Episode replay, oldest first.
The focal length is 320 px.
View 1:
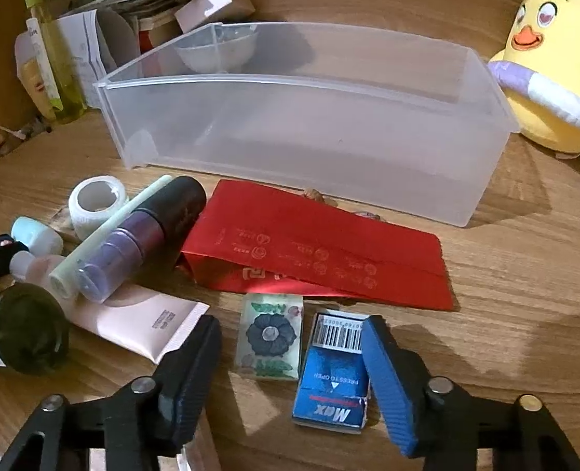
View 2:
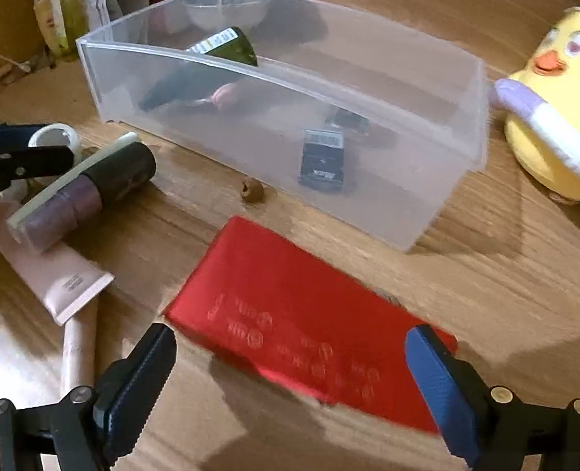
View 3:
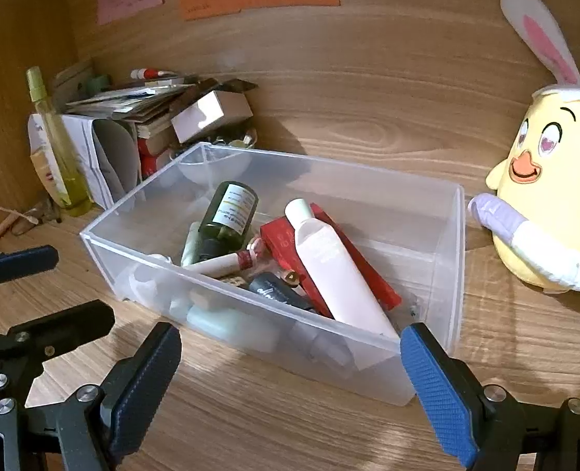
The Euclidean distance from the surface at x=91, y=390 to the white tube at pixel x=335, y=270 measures 6.8 inches.
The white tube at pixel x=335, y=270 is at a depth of 8.5 inches.
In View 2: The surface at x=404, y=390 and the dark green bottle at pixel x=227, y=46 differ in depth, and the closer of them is the surface at x=404, y=390.
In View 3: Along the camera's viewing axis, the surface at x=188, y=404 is 7.1 inches out.
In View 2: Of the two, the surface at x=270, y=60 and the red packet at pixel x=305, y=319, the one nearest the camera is the red packet at pixel x=305, y=319.
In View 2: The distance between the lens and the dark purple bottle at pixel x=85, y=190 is 5.4 inches.
